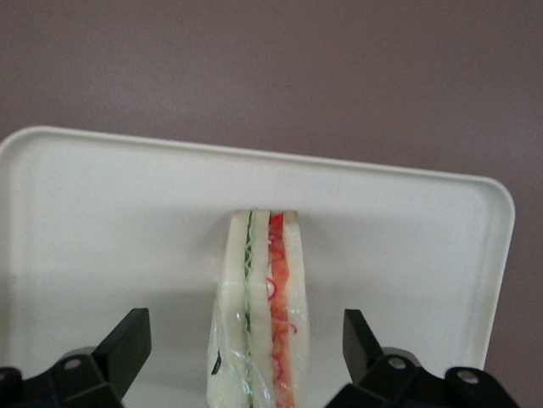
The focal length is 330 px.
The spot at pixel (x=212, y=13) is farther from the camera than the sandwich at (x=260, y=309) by 4.1 cm.
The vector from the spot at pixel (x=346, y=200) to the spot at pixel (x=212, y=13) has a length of 16.1 cm.
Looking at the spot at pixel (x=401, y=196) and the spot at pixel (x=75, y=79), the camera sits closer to the spot at pixel (x=75, y=79).
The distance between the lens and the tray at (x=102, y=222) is 22.9 cm.
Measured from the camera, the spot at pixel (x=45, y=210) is 22.3 cm away.
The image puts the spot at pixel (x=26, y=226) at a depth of 22.2 cm.
